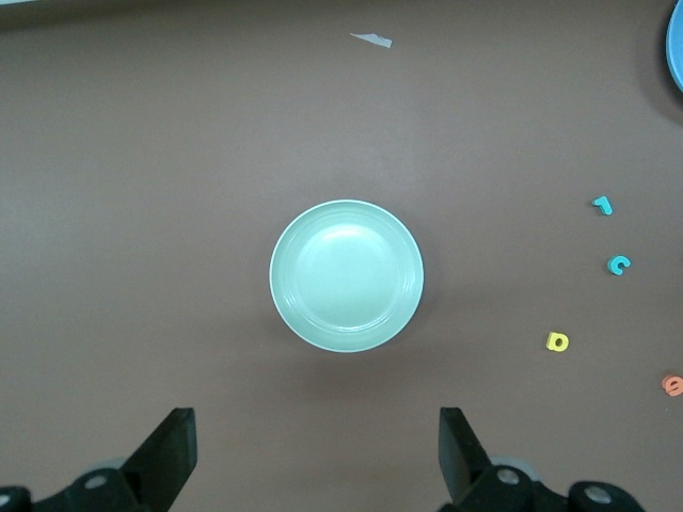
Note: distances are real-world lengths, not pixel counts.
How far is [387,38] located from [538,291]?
38.5 centimetres

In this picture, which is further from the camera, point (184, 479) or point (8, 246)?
point (8, 246)

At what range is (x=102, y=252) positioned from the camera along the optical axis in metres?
0.563

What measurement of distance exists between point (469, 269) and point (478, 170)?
0.428ft

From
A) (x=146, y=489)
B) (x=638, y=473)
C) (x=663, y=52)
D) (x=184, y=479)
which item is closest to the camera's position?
(x=146, y=489)

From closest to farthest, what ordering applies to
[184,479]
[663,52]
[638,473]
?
[184,479] → [663,52] → [638,473]

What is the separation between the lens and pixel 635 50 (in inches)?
20.46

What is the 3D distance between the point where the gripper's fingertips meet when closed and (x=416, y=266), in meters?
0.382

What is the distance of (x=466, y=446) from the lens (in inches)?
4.74

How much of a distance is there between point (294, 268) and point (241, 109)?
22.0 cm

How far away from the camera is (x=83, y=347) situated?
575 millimetres

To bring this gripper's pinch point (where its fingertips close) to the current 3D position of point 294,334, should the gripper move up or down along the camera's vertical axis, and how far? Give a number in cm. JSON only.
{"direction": "down", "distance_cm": 3.8}

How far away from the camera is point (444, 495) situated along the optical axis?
0.575 m

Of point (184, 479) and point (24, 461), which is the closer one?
point (184, 479)

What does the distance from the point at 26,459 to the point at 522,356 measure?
717mm

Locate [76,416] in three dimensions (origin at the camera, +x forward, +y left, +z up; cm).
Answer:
(58.4, 38.3, -22.2)

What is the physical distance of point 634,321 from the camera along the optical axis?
1.799 ft

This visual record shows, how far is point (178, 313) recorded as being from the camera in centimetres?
56.6

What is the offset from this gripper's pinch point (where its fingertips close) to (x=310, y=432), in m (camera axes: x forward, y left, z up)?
(0.410, 0.038, -0.177)

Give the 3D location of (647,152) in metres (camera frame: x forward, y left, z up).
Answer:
(0.530, -0.391, 0.141)

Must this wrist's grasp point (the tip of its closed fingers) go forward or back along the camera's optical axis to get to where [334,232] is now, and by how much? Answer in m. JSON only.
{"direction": "forward", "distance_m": 0.376}

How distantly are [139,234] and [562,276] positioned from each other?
1.877 ft

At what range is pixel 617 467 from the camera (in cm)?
56.5

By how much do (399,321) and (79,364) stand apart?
451mm

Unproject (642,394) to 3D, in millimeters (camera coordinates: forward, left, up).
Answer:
(556, -404, -181)

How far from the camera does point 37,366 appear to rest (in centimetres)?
57.9

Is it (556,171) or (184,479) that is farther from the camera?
(556,171)
